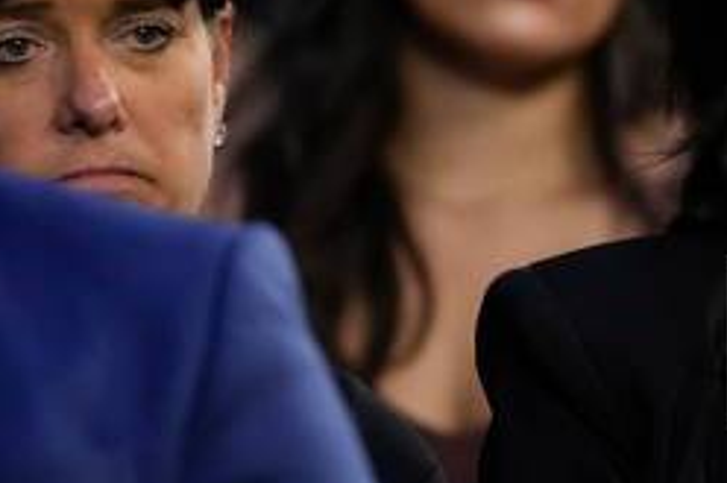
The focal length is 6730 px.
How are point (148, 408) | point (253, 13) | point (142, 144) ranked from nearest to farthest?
point (148, 408), point (142, 144), point (253, 13)

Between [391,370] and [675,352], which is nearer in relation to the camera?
[675,352]

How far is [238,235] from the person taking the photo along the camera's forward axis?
4.69m

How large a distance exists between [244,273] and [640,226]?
4.06m

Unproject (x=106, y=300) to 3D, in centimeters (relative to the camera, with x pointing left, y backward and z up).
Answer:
(18, -465, -4)

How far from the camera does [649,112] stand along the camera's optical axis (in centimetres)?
912

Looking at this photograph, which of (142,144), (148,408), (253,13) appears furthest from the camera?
(253,13)

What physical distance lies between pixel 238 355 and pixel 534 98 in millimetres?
4571

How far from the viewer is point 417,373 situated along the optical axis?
27.9 feet

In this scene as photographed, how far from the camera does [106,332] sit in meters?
4.61

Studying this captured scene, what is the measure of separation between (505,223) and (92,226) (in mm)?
4215

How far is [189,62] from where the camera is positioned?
644 centimetres

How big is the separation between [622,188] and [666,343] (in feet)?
8.10

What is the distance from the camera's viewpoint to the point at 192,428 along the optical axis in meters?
4.55

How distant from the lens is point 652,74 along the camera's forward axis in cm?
915

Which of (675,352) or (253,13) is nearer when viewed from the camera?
(675,352)

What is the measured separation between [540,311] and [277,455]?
1.98 m

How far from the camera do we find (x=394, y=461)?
6.39 m

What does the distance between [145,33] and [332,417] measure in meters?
1.87

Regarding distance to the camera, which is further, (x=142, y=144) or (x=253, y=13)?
(x=253, y=13)

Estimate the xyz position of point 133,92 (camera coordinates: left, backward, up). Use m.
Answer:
(0.22, -6.36, 0.14)

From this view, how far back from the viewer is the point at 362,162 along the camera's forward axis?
9.00m

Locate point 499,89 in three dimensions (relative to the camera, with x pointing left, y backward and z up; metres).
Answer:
(-0.18, -9.13, 0.21)
